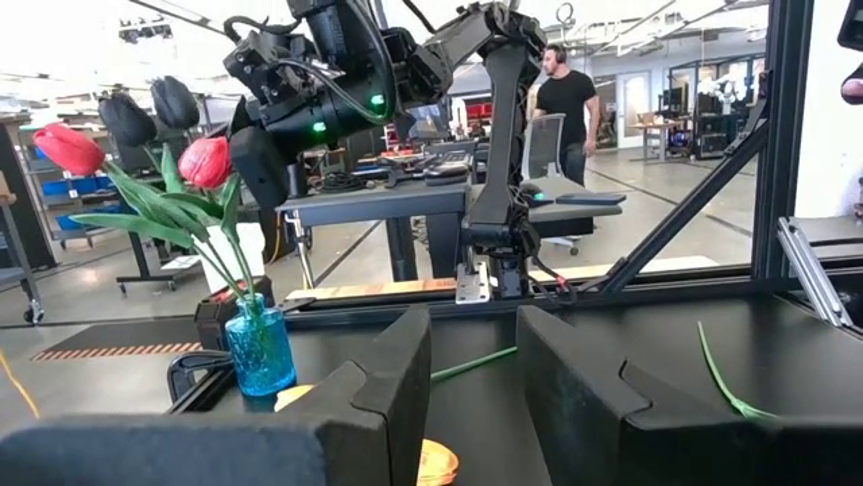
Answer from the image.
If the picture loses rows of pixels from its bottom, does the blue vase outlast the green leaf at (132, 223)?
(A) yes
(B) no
B
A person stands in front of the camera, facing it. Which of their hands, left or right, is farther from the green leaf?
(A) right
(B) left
B
